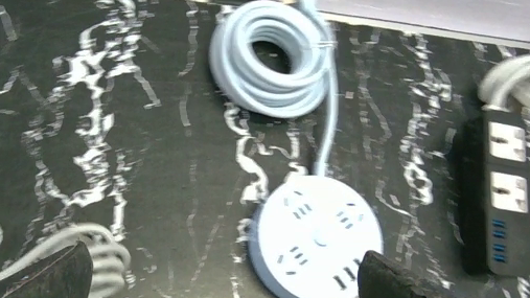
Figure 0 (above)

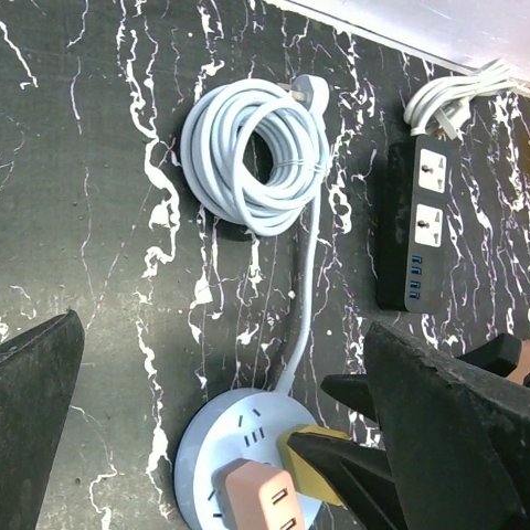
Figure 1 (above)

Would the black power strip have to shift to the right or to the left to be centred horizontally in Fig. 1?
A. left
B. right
A. left
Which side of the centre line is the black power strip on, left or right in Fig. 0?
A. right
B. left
A. right
